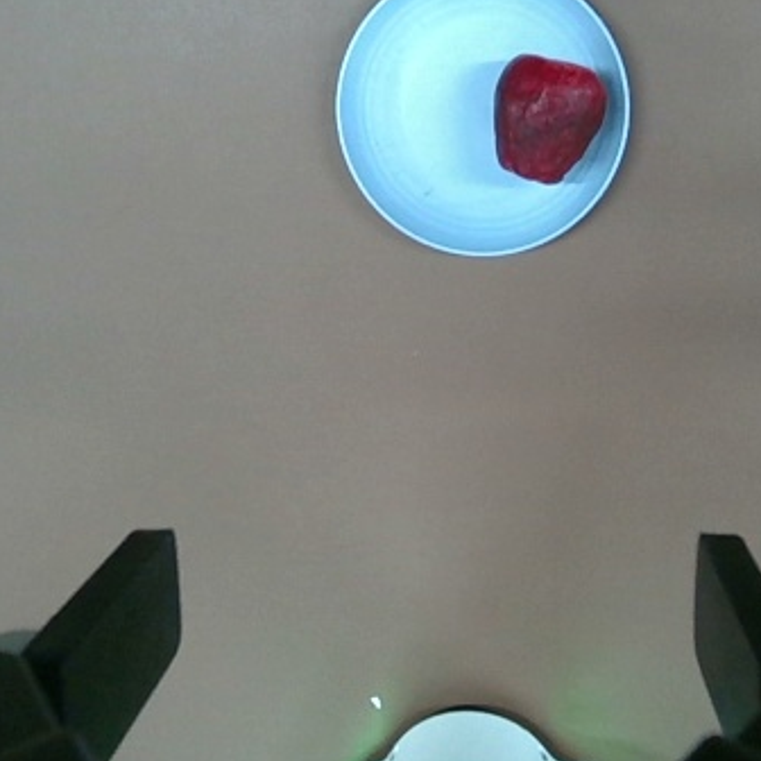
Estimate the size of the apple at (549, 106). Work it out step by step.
Real size ≈ 7.9 cm
Opposite edges: (531, 180), (561, 61)
Size in the image = √((561 − 531)² + (180 − 61)²) = 123 px
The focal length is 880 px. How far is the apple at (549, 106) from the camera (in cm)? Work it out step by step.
Depth = focal length × real size / size in the image = 880 × 7.9 / 123 = 56.5 cm
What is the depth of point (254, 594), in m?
0.71
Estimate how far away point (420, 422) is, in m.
0.67
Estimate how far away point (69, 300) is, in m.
0.67
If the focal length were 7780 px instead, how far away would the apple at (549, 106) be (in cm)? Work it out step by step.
Depth = focal length × real size / size in the image = 7780 × 7.9 / 123 = 499.7 cm
